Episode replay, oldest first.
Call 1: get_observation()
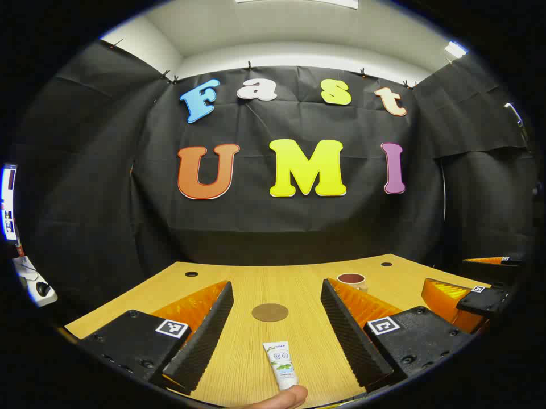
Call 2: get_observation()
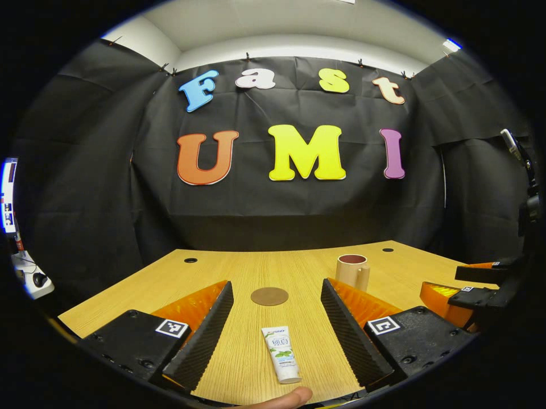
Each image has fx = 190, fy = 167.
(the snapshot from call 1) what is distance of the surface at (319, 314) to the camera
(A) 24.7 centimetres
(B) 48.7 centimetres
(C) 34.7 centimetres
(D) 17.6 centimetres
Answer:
C
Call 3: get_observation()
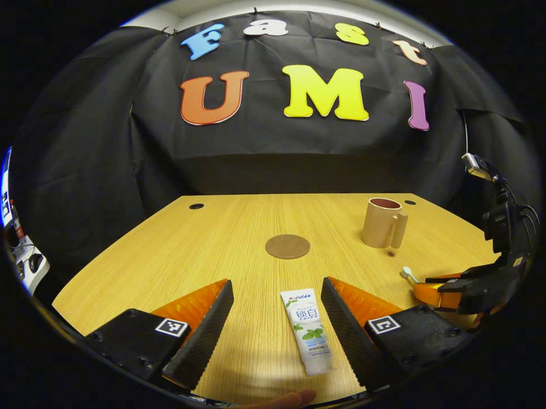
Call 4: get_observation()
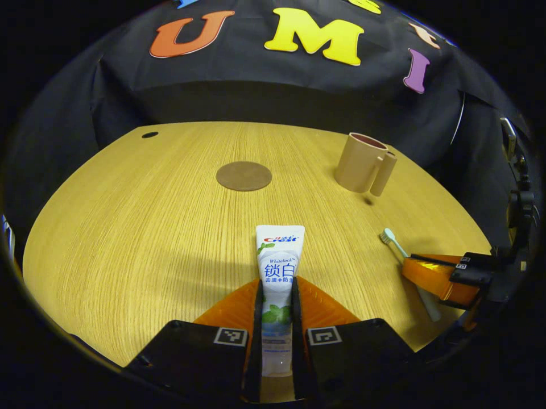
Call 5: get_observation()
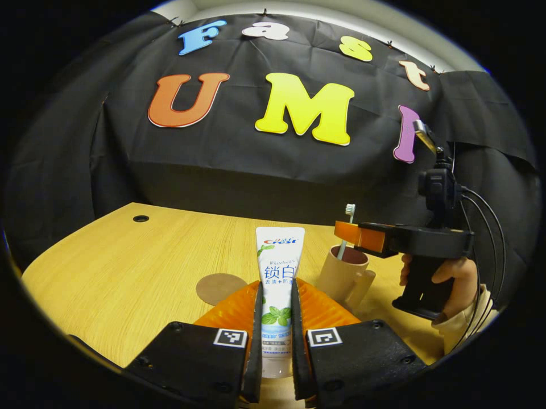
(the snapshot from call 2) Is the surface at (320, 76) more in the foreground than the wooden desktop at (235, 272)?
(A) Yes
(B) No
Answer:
B
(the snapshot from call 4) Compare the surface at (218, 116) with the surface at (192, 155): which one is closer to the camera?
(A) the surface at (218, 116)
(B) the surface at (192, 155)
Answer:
B
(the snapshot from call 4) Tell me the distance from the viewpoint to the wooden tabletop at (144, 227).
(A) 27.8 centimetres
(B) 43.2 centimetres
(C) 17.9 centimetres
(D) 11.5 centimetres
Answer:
C
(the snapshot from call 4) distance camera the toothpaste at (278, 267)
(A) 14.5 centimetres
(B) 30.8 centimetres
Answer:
A
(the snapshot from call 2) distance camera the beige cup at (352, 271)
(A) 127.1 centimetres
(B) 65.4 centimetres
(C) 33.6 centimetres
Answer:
C
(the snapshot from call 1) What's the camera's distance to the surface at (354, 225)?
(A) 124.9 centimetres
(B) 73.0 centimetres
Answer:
B
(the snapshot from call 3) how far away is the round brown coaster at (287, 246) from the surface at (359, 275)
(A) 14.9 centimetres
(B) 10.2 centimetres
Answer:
A
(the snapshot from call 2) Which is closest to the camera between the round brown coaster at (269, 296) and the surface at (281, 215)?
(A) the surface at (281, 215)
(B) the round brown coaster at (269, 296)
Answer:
B
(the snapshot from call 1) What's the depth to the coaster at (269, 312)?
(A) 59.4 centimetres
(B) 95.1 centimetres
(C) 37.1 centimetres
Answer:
C
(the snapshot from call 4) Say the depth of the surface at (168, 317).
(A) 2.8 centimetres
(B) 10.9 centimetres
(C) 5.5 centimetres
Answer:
B
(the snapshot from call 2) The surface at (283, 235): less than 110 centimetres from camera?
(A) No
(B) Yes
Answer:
B
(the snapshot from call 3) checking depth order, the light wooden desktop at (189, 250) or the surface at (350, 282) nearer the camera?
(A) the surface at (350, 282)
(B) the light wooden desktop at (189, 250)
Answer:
A
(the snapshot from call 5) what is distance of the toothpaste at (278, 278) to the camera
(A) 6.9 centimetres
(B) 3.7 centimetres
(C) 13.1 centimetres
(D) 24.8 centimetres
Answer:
C
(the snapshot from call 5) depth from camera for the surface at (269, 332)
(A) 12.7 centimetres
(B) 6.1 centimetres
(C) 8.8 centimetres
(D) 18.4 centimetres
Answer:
C
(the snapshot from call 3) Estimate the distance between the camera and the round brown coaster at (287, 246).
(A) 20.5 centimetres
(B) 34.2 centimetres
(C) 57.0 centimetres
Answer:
B
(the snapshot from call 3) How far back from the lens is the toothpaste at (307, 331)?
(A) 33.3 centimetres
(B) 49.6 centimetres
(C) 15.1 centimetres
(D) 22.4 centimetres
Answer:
C
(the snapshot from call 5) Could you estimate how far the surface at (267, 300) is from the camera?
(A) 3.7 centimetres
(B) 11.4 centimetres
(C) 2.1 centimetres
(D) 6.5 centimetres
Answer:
B
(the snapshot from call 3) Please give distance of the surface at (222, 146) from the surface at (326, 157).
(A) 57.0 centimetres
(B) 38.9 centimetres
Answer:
B
